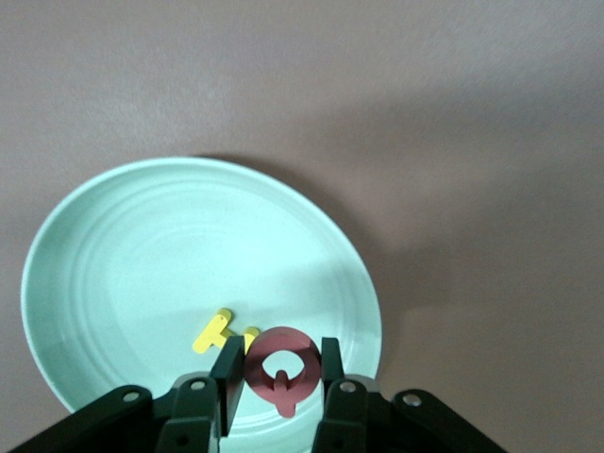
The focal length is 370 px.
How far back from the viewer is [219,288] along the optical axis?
0.22 meters

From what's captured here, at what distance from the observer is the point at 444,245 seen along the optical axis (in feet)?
0.68

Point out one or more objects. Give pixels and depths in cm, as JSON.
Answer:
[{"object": "yellow letter", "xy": [214, 331], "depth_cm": 21.7}]

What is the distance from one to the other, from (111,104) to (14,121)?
0.06 meters

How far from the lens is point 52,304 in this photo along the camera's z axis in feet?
0.69

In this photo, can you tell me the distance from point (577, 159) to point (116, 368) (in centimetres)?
29.8

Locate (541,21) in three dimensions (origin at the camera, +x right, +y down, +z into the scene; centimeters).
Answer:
(11.3, -10.0, 17.4)

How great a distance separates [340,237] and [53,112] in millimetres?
167

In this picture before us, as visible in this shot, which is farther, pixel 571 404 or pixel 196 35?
pixel 571 404

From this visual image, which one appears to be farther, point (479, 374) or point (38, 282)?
point (479, 374)

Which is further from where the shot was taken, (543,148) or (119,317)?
(119,317)

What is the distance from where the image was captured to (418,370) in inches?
9.11

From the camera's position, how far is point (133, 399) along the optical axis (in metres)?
0.11

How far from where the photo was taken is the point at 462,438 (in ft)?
0.30

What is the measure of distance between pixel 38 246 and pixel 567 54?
28.4 centimetres

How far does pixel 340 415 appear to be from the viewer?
9.9 cm

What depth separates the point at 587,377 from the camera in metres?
0.23

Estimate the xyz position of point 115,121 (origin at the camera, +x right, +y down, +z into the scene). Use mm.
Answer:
(-102, -59, 195)
